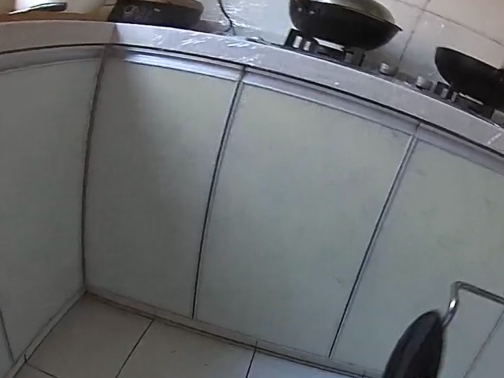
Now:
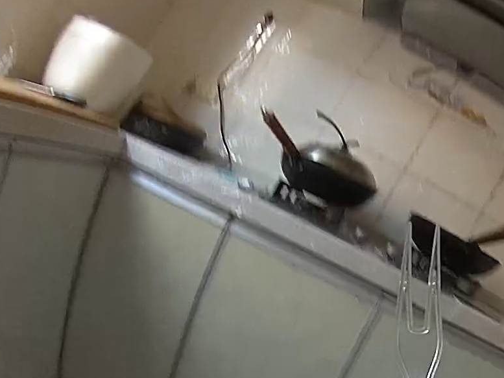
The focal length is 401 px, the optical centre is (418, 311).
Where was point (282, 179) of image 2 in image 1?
[293, 29]
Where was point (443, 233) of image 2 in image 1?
[474, 62]
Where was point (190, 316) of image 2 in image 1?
[213, 181]
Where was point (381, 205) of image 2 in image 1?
[402, 45]
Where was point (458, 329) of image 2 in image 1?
[501, 156]
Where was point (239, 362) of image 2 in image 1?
[270, 217]
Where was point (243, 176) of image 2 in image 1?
[250, 32]
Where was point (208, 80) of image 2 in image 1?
out of view
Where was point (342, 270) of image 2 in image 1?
[372, 103]
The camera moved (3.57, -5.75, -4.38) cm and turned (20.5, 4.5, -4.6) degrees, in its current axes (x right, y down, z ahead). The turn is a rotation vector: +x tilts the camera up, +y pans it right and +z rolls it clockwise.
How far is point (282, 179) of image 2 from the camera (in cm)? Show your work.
In image 1: (293, 29)
Lens distortion: too large to triangulate
Depth ≈ 103.8 cm
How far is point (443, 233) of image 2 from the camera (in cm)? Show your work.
In image 1: (474, 62)
Lens distortion: too large to triangulate
Depth ≈ 107.5 cm
